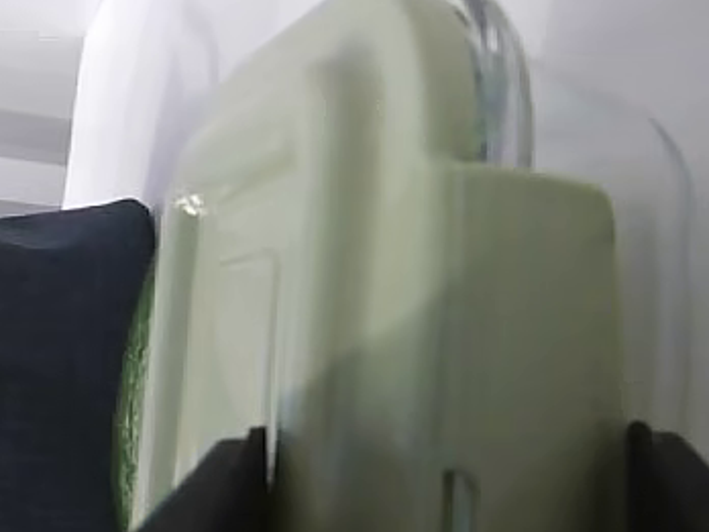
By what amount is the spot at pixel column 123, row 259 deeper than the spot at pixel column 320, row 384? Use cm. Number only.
38

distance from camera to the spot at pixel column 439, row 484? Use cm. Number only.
10

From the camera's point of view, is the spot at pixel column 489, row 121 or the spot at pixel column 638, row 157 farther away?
spot at pixel column 638, row 157

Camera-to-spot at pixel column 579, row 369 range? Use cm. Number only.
10

